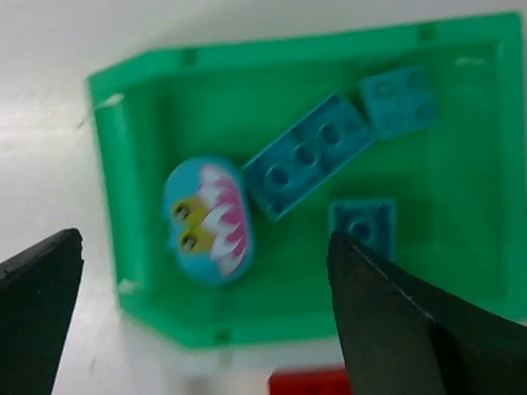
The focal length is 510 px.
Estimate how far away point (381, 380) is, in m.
0.10
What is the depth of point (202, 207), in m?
0.24
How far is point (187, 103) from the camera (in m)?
0.27
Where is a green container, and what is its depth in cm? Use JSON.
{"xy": [172, 105], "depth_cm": 26.9}
